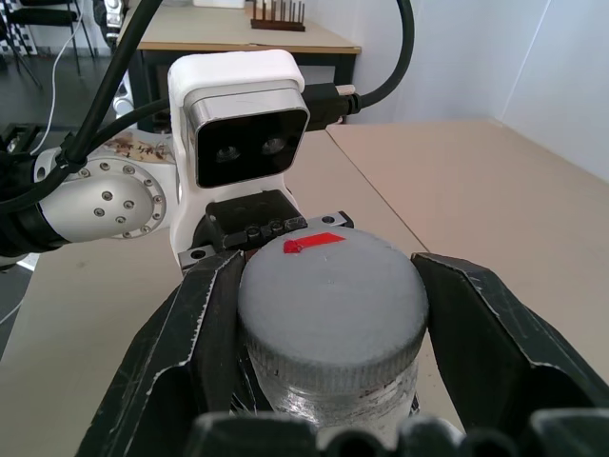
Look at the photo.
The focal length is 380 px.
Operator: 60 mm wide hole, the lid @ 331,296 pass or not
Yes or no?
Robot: Yes
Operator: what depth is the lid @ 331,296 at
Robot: 9.1 cm
